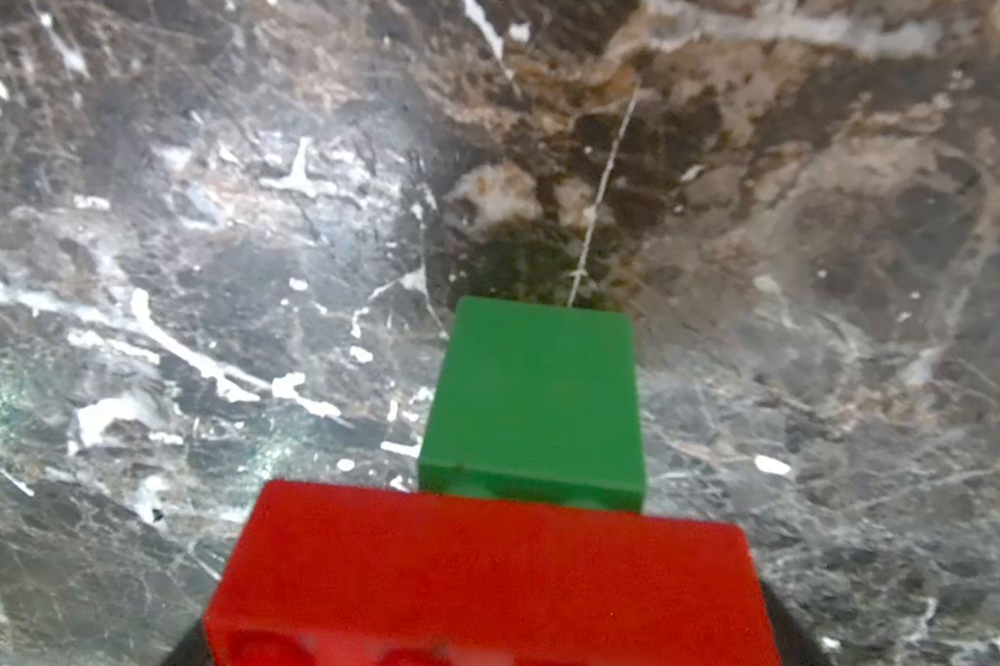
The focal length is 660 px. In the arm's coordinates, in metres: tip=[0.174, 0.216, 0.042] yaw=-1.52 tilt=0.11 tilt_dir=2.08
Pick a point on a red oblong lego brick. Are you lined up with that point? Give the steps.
Red oblong lego brick: at (489, 575)
Where the gripper would land: (497, 619)
Error right in the picture ≈ 0.000 m
Error up in the picture ≈ 0.021 m
Picture right, in the arm's axes = (cos(yaw), sin(yaw)) = (cos(-1.52), sin(-1.52)) = (0.051, -0.999)
Picture up, in the arm's axes = (-sin(yaw), cos(yaw)) = (0.999, 0.051)
Move = error right × picture right + error up × picture up = 0.000 × (0.051, -0.999) + 0.021 × (0.999, 0.051) = (0.021, 0.001) m
Goal = tip + move = (0.174, 0.216) + (0.021, 0.001) = (0.195, 0.217) m
Length of the move = √(0.021² + 0.001²) = 0.021 m
Lined up (within 0.02 m)? 0.021 ≥ 0.02, so no
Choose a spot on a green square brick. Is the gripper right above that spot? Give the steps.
Green square brick: at (536, 403)
Where the gripper would land: (497, 619)
Error right in the picture ≈ 0.004 m
Error up in the picture ≈ 0.022 m
Picture right, in the arm's axes = (cos(yaw), sin(yaw)) = (cos(-1.52), sin(-1.52)) = (0.051, -0.999)
Picture up, in the arm's axes = (-sin(yaw), cos(yaw)) = (0.999, 0.051)
Move = error right × picture right + error up × picture up = 0.004 × (0.051, -0.999) + 0.022 × (0.999, 0.051) = (0.022, -0.003) m
Goal = tip + move = (0.174, 0.216) + (0.022, -0.003) = (0.196, 0.213) m
Length of the move = √(0.022² + (-0.003)²) = 0.022 m
Lined up (within 0.02 m)? 0.022 ≥ 0.02, so no
